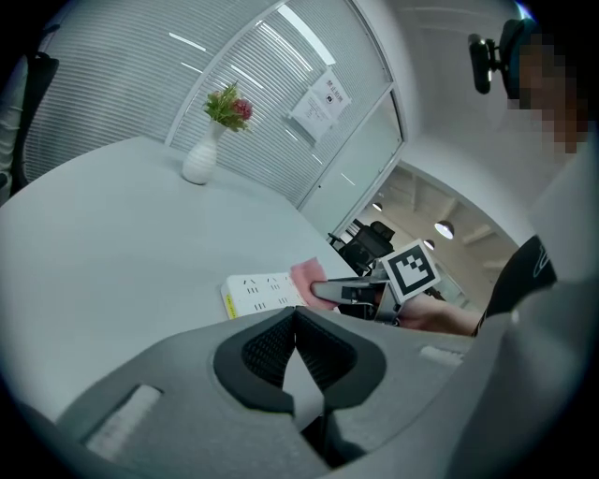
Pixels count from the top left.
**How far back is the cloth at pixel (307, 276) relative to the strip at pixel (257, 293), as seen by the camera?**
2.8 inches

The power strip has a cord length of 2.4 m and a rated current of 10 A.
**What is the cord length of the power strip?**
2.4 m

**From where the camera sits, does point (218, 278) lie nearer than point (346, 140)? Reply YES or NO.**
YES

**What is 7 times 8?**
56

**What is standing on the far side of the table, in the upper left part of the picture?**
A white vase with flowers

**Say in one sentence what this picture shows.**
A wide-angle view from a gripper shows a white table where another hand-held gripper is pressing a pink cloth against a white power strip.

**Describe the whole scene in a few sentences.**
A white table stands in an office beside a glass partition with blinds, with a vase of flowers and a white power strip on it. A person on the right holds a gripper bearing a black-and-white square marker, which grips a pink cloth at the end of the power strip. The dark jaws of the camera's own gripper fill the bottom of the view.

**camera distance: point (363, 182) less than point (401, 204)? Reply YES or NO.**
YES

